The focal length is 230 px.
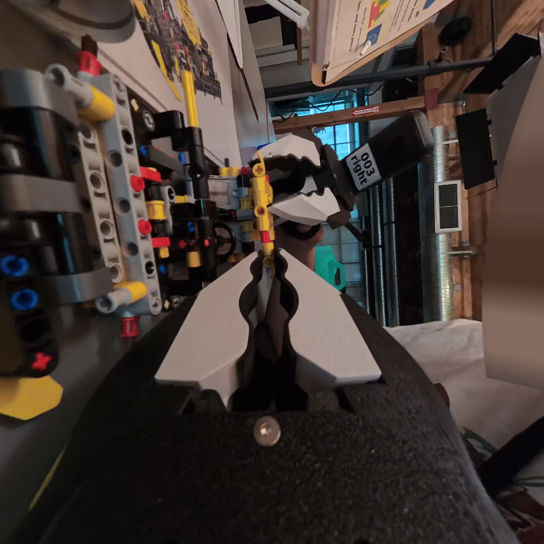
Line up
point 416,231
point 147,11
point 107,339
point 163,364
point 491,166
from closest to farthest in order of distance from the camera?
point 163,364 < point 107,339 < point 147,11 < point 491,166 < point 416,231

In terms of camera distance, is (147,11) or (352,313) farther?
(147,11)

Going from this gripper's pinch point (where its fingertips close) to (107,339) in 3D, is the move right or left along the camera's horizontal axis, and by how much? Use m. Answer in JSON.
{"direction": "left", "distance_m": 0.073}

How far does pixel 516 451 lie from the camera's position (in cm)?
19.7

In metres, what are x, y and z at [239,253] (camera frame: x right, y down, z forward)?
(-0.026, -0.014, 0.179)

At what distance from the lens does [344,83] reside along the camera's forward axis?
2.109ft

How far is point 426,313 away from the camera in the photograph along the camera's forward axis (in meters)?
3.56

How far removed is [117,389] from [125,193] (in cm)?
6.5

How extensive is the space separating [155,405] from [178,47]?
0.782 ft

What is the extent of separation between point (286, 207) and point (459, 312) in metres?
4.83

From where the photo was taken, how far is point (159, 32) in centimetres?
14.8

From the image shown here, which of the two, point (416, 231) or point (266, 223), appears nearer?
point (266, 223)

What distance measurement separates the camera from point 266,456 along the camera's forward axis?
0.151 ft

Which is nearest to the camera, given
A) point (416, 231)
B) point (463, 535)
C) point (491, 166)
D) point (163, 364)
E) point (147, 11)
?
point (463, 535)

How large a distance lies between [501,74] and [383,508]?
3.217 ft

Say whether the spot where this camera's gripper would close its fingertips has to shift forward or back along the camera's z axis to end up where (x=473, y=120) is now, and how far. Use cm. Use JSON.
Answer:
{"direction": "forward", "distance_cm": 54.2}

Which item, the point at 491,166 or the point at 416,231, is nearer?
the point at 491,166

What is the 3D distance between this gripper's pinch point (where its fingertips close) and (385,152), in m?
0.17

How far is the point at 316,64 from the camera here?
35.4 centimetres

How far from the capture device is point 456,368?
0.29m

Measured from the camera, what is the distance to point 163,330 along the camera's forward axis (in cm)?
7.9

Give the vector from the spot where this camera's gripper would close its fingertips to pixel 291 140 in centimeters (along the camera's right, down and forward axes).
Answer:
(1.5, -8.7, 2.4)

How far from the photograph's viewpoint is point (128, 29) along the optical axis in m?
0.09

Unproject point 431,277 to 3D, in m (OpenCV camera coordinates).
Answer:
(2.377, 0.078, 3.397)

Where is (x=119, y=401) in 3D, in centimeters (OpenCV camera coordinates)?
(-3.9, 3.3, 5.8)

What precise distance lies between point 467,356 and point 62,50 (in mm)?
444

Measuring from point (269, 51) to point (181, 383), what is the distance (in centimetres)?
536.8
